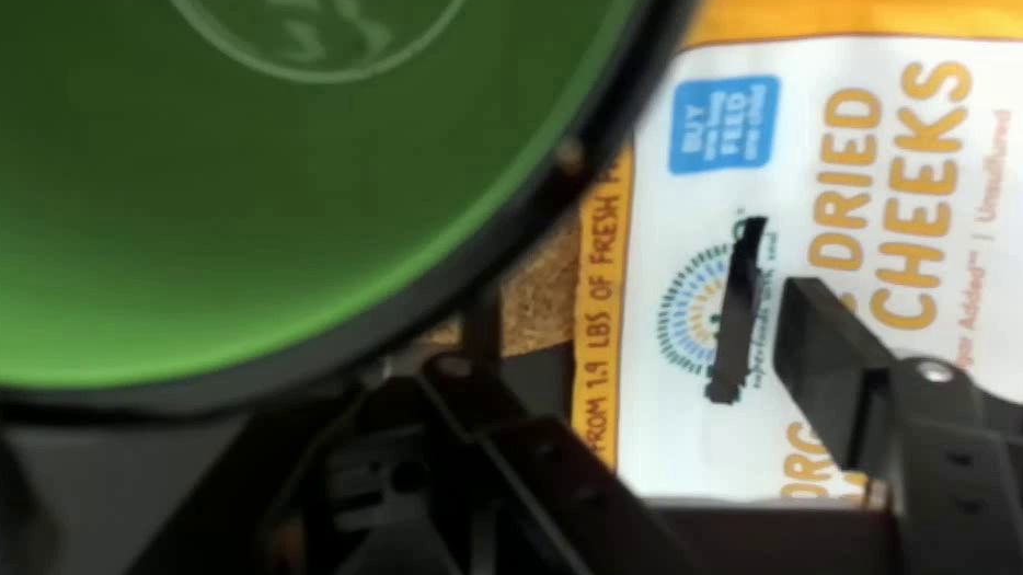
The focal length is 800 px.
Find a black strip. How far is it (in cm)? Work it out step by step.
Location: (736, 323)
Opposite edges: (722, 404), (759, 215)
Size in the image = sqrt((759 - 722)^2 + (404 - 215)^2) = 193 px
Actual size: about 4.2 cm
Depth = focal length * actual size / size in the image = 800 * 4.2 / 193 = 17.4 cm
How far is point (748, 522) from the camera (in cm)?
9.2
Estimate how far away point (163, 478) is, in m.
0.200
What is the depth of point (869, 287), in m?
0.168
